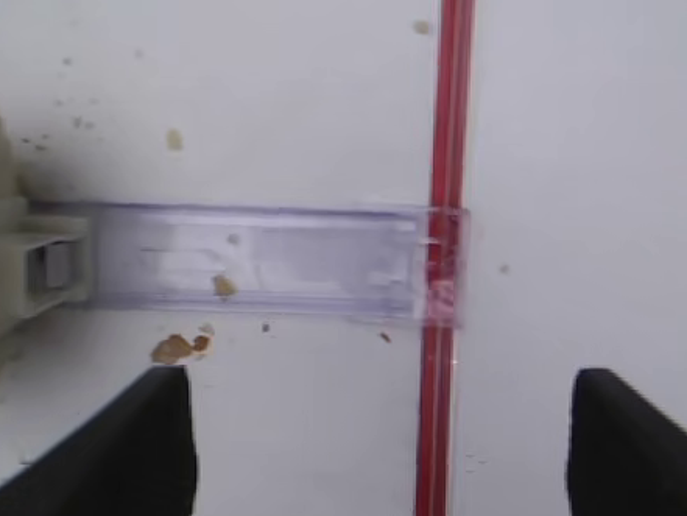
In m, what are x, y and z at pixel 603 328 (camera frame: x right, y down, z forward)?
(0.083, 0.022, 0.240)

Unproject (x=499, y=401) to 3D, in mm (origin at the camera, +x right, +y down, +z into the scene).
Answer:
(50, 46, 247)

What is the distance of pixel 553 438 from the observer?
24.8 cm

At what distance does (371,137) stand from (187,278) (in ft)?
0.24

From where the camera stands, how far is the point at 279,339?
0.25 metres

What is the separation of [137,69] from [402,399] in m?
0.13

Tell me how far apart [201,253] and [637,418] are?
17.1 centimetres

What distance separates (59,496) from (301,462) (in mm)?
177

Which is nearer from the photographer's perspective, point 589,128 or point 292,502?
point 589,128

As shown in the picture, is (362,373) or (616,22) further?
(362,373)

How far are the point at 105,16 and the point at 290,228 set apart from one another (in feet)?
0.28

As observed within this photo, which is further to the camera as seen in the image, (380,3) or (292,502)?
(292,502)

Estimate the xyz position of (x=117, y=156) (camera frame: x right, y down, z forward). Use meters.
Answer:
(-0.071, -0.032, 0.242)

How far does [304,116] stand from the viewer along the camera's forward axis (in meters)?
0.24

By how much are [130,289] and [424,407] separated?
4.02 inches

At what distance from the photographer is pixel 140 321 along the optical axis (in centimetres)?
25.1

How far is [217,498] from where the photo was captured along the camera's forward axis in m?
0.26

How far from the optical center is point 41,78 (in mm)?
240

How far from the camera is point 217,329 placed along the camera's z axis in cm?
24.9

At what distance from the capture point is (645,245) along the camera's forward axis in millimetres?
235

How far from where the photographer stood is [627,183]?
23.2 cm
